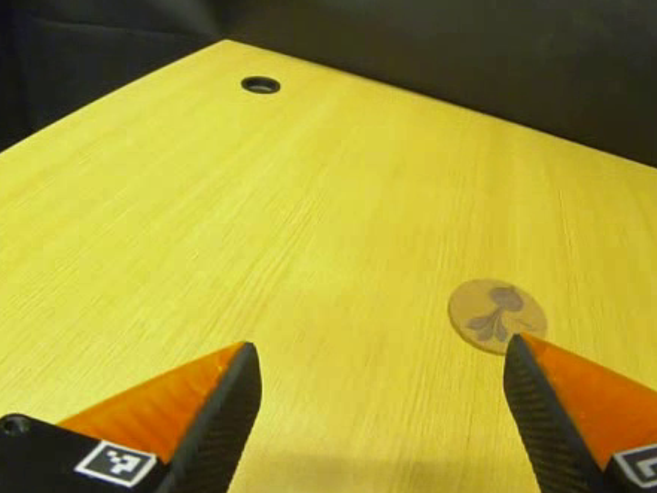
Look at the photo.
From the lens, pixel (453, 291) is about 14.6 inches away.
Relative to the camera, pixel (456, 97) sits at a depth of 25.0 inches.
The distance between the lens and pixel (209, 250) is 14.4 inches.
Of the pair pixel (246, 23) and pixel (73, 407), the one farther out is pixel (246, 23).
